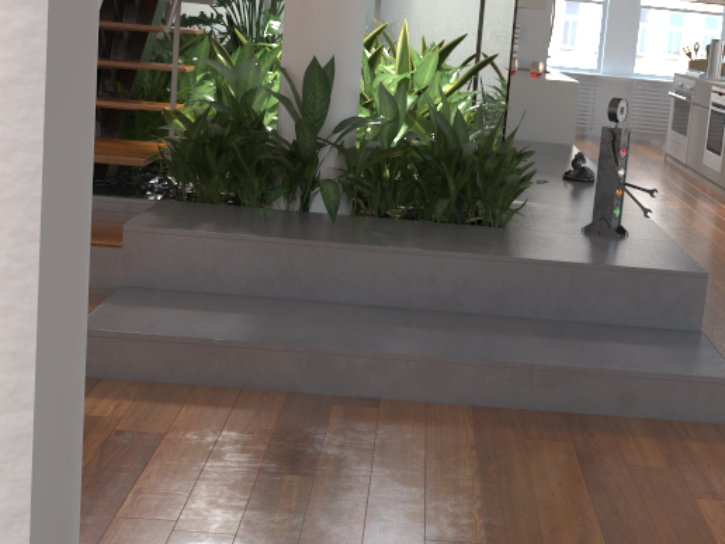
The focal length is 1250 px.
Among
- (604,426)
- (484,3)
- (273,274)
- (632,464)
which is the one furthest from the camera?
(484,3)

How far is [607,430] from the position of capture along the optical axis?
3.77m

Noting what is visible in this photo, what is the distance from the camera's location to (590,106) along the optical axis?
13.6 metres

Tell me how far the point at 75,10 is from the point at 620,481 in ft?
8.57

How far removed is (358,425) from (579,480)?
27.3 inches

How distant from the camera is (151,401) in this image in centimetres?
379

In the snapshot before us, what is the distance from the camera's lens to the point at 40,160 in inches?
39.1

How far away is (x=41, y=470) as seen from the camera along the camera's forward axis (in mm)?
1153

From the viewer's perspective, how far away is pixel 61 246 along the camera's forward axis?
1.11 meters

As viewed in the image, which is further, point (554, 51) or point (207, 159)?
point (554, 51)

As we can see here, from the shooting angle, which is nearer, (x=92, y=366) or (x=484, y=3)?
(x=92, y=366)

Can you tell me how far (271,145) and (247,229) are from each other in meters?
0.55

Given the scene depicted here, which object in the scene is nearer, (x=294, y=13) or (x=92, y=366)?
(x=92, y=366)

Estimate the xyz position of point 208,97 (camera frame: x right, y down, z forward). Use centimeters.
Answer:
(-66, -75, 543)

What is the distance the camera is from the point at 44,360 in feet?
3.71

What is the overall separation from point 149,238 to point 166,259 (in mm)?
94

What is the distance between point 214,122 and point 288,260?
915 mm

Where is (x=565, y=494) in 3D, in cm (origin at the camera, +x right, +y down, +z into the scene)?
(53, 58, 326)

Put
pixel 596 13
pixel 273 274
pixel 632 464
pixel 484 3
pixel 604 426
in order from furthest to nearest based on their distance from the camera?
1. pixel 596 13
2. pixel 484 3
3. pixel 273 274
4. pixel 604 426
5. pixel 632 464

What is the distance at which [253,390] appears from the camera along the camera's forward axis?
396 centimetres

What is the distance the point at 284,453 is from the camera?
11.3 feet

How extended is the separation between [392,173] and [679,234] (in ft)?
10.1

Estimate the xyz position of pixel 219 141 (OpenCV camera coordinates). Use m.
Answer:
(-0.56, -0.52, 5.01)
